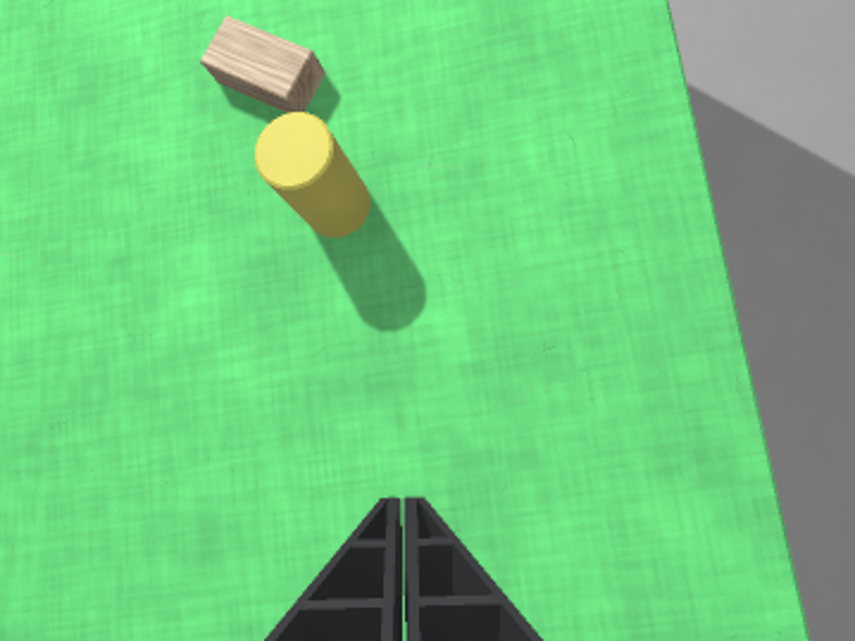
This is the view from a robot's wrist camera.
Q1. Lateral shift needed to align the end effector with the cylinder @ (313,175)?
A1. My estimate is 1.6 inches to the left.

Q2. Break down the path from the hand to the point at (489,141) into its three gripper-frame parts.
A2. Looks like 1.8 inches to the right, 0.2 inches up and 11.0 inches forward.

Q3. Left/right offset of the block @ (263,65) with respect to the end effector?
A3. From here, 3.0 inches to the left.

